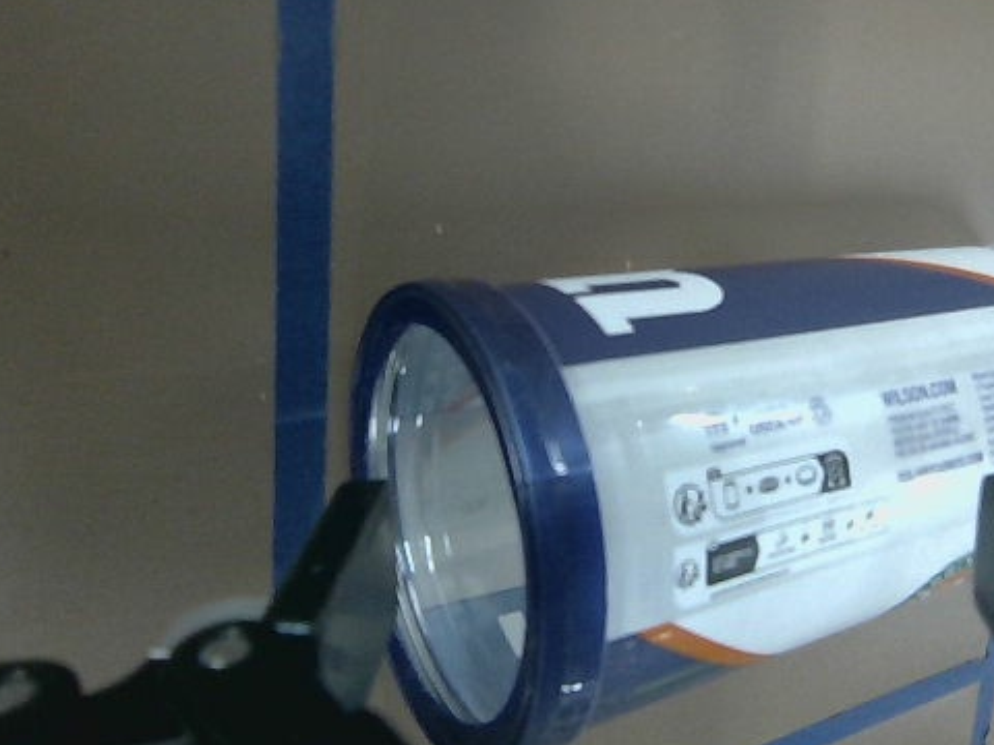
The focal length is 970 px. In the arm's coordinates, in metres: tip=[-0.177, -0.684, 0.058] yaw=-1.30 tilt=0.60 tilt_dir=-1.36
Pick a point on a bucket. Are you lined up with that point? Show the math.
Bucket: at (825, 458)
Where the gripper would land if it went straight down: (682, 502)
Offset right in the image ~ 0.016 m
Offset up in the image ~ 0.009 m
Image right, in the arm's axes = (cos(yaw), sin(yaw)) = (cos(-1.30), sin(-1.30)) = (0.267, -0.964)
Image up, in the arm's axes = (-sin(yaw), cos(yaw)) = (0.964, 0.267)
Move = offset right * image right + offset up * image up = 0.016 * (0.267, -0.964) + 0.009 * (0.964, 0.267) = (0.013, -0.013) m
New position = tip + move = (-0.177, -0.684) + (0.013, -0.013) = (-0.164, -0.697) m
Distance to move = sqrt(0.013**2 + (-0.013)**2) = 0.018 m
Lined up (within 0.02 m)? 0.018 < 0.02, so yes
